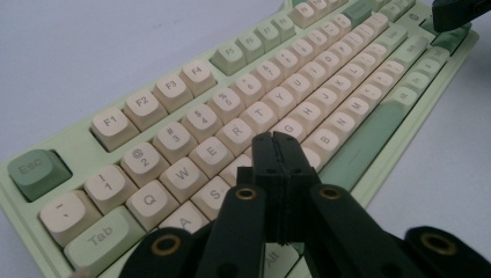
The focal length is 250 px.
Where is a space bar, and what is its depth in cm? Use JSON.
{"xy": [342, 173], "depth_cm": 13.4}
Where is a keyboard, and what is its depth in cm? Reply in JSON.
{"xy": [335, 73], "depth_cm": 18.5}
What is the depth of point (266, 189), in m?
0.075
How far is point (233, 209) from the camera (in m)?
0.064
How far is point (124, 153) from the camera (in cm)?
12.9
